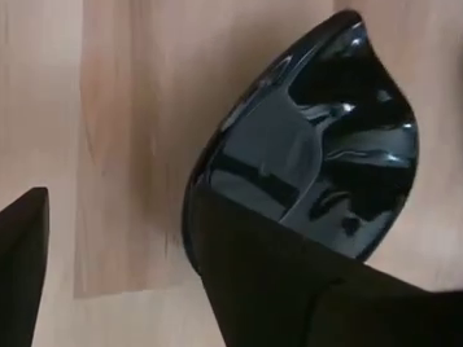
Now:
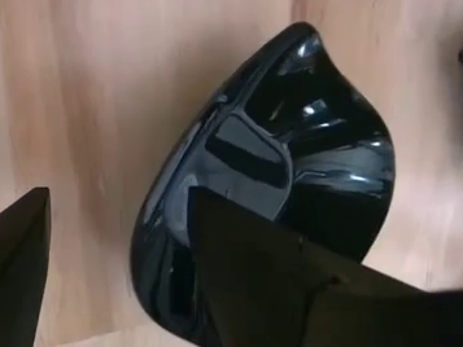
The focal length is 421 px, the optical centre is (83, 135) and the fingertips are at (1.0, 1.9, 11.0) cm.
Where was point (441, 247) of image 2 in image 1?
[445, 260]
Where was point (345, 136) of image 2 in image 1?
[382, 118]
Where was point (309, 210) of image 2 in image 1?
[345, 187]
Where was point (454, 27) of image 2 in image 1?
out of view
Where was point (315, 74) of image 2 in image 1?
[357, 59]
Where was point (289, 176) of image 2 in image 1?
[319, 157]
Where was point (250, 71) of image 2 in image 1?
[299, 52]
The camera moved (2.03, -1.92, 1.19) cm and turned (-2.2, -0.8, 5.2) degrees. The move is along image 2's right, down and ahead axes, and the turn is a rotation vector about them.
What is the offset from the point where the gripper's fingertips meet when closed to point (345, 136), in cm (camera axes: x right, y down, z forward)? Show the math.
In image 1: (382, 118)
Lens distortion: small
Corrected for the turn = (382, 118) rotated by (2.2, 0.8, -5.2) degrees = (388, 74)
Shift in y = 74 − 136 = -62 px
Pixels from centre = 74 − 135 = -61 px
Depth = (focal length × move down − pixels from centre × move ahead) / shift = (421 × (-1.92) − (-61) × 1.19) / (-62) = (-808.32 − (-72.59)) / (-62) = -735.73 / (-62) = 11.9 cm
Right of the camera = (x − centre x) × depth / focal length = (345 − 83) × 11.9 / 421 = 7.4 cm
Down from the camera = (y − centre y) × depth / focal length = (136 − 135) × 11.9 / 421 = 0.0 cm
Offset = (right, down, depth) − fingertips = (7.4, 0.0, 11.9) − (1.0, 1.9, 11.0) = (6.4, -1.9, 0.9) cm
Would closing now pinch that exact spot? no
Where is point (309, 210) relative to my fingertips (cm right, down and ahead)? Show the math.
In image 1: (345, 187)
Lens distortion: small
Corrected for the turn = (345, 187) rotated by (2.2, 0.8, -5.2) degrees = (355, 147)
Shift in y = 147 − 210 = -63 px
Pixels from centre = 147 − 135 = 12 px
Depth = (focal length × move down − pixels from centre × move ahead) / shift = (421 × (-1.92) − 12 × 1.19) / (-63) = (-808.32 − 14.28) / (-63) = -822.6 / (-63) = 13.1 cm
Right of the camera = (x − centre x) × depth / focal length = (309 − 83) × 13.1 / 421 = 7.0 cm
Down from the camera = (y − centre y) × depth / focal length = (210 − 135) × 13.1 / 421 = 2.3 cm
Offset = (right, down, depth) − fingertips = (7.0, 2.3, 13.1) − (1.0, 1.9, 11.0) = (6.0, 0.4, 2.1) cm
Would closing now pinch that exact spot? no
